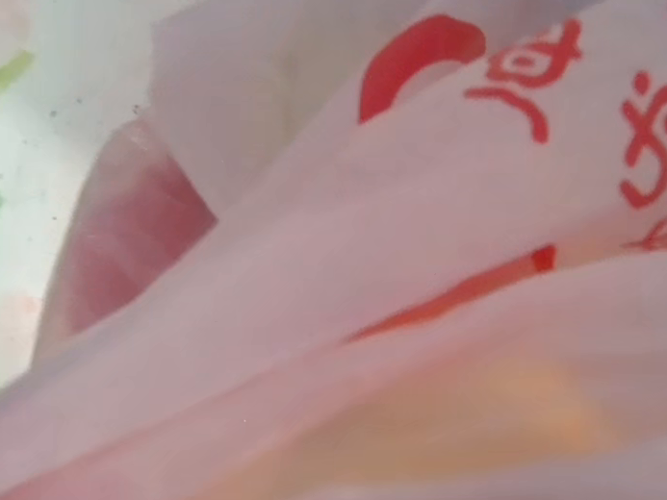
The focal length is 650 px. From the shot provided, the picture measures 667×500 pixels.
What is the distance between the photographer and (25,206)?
0.273 metres

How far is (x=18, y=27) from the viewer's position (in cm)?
27.5

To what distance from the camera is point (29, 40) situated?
10.76 inches

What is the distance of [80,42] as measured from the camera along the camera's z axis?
0.262 m

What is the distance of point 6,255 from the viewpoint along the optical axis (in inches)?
10.90

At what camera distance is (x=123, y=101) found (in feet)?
0.831
